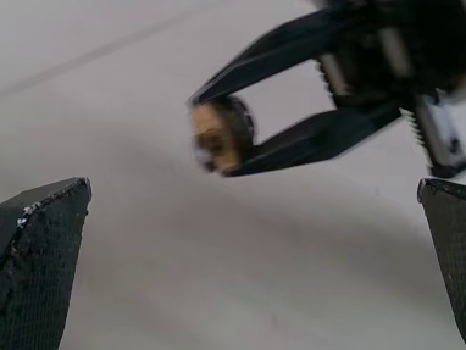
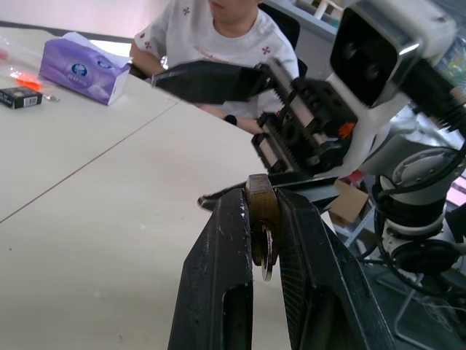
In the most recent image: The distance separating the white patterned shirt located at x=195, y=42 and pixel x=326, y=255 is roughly 0.896 meters.
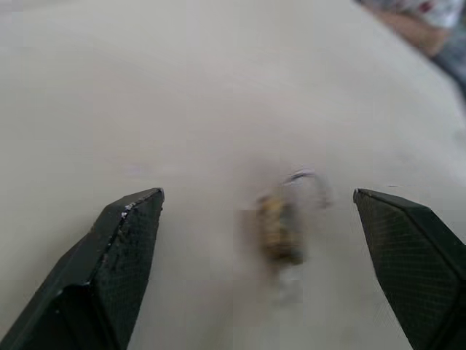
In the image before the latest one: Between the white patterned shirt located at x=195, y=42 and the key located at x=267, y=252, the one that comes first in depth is the key.
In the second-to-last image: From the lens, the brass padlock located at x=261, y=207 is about 0.091 meters away.
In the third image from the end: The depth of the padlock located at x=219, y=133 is 0.176 meters.
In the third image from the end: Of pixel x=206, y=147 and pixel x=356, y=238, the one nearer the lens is pixel x=206, y=147.
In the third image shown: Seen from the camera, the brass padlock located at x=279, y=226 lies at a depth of 0.114 meters.
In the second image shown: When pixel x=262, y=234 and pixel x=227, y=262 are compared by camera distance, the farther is pixel x=262, y=234.
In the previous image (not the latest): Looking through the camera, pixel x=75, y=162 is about 0.335 meters away.
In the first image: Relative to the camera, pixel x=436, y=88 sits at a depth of 0.181 meters.
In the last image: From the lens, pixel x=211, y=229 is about 0.106 meters away.
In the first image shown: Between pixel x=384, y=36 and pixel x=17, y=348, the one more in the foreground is pixel x=17, y=348.
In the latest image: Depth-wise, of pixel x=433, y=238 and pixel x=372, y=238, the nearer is pixel x=433, y=238.
